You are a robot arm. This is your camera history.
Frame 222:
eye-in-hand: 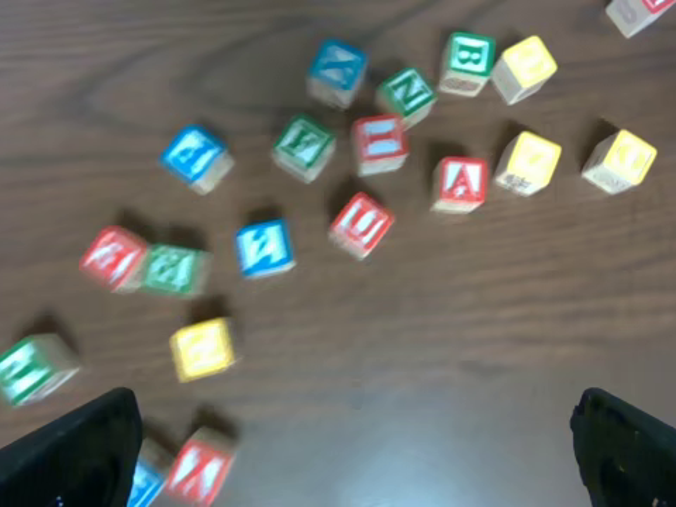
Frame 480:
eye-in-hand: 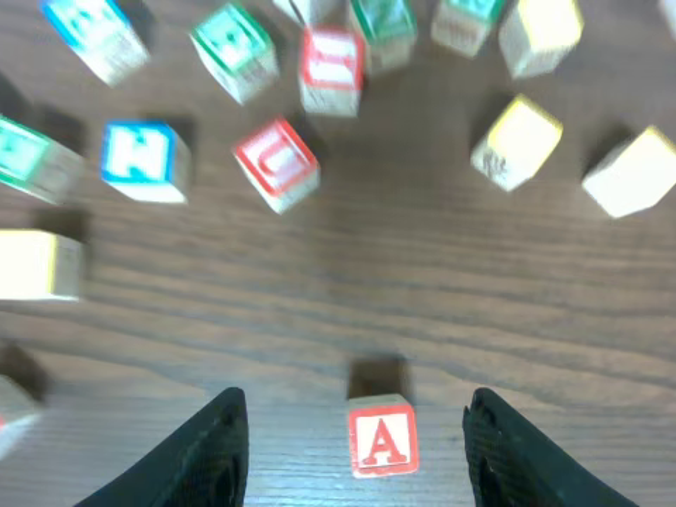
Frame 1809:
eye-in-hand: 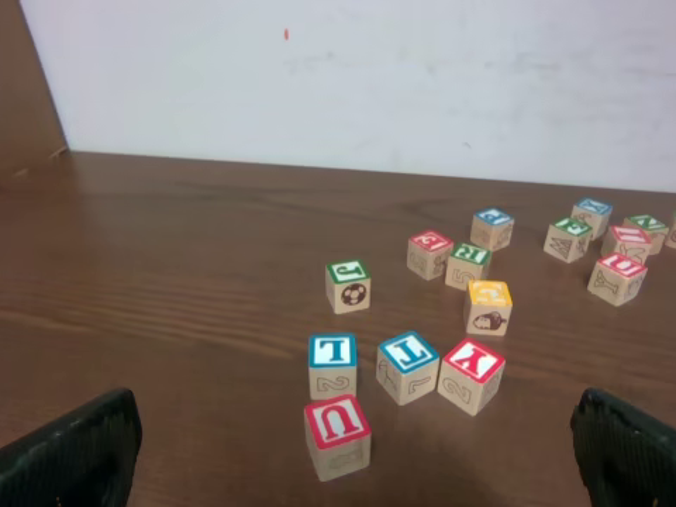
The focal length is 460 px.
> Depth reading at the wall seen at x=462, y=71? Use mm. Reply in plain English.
I'd estimate 537 millimetres.
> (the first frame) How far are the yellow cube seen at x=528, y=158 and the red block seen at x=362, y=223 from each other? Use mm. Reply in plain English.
About 121 millimetres, straight-line.
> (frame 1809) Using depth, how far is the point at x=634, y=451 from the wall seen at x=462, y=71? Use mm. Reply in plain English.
It's about 535 millimetres.
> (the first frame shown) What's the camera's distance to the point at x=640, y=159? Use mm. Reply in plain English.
Estimated at 306 millimetres.
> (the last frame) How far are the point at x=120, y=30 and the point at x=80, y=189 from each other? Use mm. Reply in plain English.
Best guess: 211 millimetres.
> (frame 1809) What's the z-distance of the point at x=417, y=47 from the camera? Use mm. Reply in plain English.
I'd say 533 millimetres.
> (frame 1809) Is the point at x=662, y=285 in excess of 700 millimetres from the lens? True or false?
False.
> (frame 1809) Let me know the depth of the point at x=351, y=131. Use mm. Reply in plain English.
I'd say 601 millimetres.
